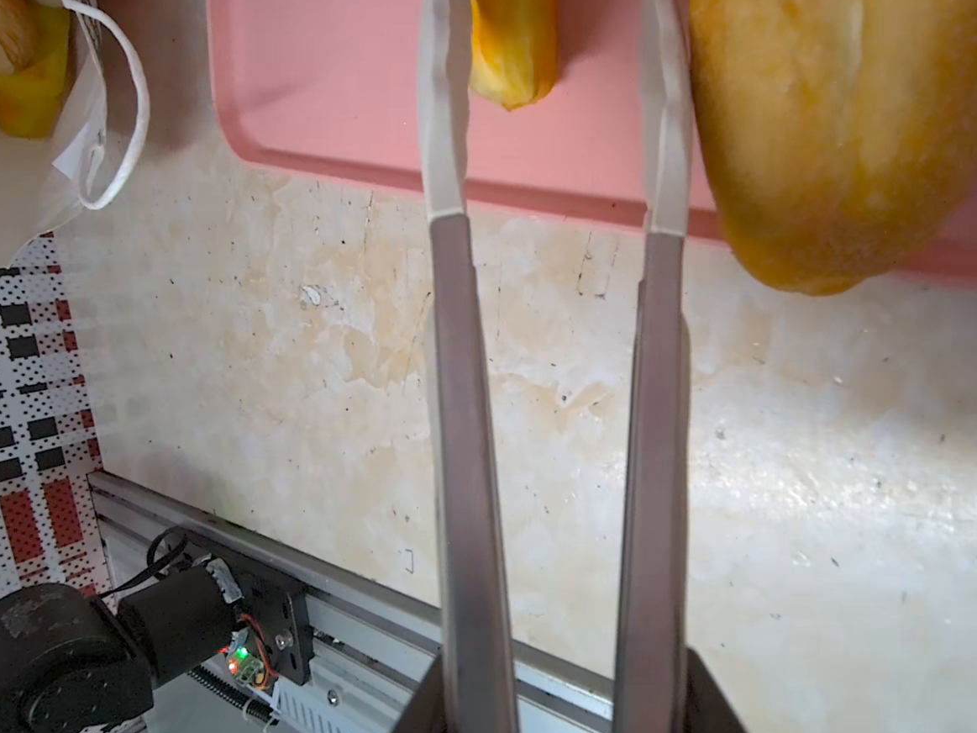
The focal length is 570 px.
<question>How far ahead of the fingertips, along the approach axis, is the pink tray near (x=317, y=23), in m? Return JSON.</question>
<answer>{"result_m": 0.241}</answer>
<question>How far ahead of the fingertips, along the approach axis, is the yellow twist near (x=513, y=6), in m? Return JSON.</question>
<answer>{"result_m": 0.124}</answer>
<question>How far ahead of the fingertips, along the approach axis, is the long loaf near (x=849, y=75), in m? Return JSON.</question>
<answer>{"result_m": 0.056}</answer>
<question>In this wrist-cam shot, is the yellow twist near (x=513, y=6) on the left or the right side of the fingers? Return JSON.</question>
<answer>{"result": "left"}</answer>
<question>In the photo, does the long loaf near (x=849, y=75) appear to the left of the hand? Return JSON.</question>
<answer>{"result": false}</answer>
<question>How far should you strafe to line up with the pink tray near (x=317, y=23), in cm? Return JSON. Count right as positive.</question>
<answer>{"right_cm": -10.8}</answer>
